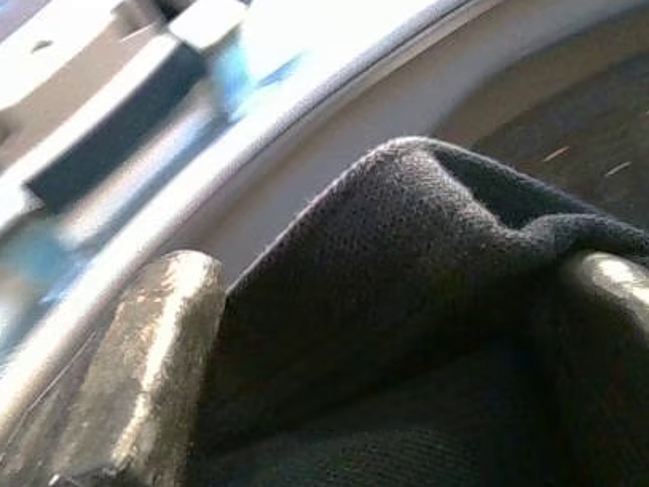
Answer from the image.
1. Which is nearer to us in this shot, the spot at pixel <539, 468> or the spot at pixel <21, 307>?
the spot at pixel <539, 468>
2. Is the spot at pixel <292, 24> more in the foreground than the spot at pixel <488, 259>? Yes or no?
no
3. what is the distance from camera to the spot at pixel <109, 13> minus the distance to the spot at pixel <193, 425>
about 10.3 cm
4. i need the depth for the spot at pixel <531, 18>
about 22.8 cm
5. From the spot at pixel <193, 425>, how far is the spot at pixel <109, 13>?
about 14.4 cm
